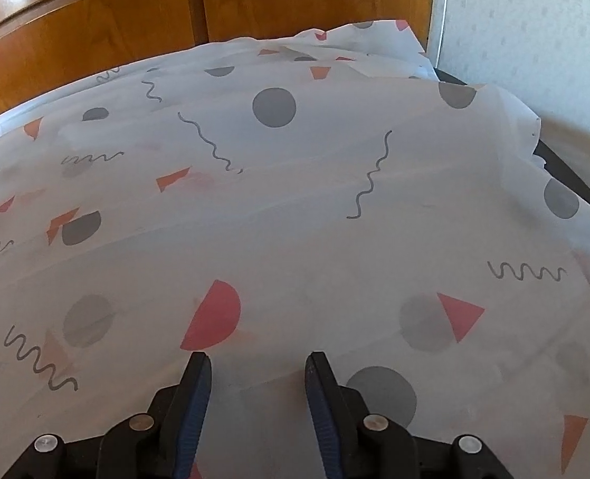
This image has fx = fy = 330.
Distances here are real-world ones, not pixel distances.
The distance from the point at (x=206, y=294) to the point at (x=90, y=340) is 0.061 m.
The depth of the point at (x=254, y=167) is 0.211 m.
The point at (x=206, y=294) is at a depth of 0.144 m.
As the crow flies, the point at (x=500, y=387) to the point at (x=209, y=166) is 0.217 m.
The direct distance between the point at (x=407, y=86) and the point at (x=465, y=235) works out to 0.109 m.
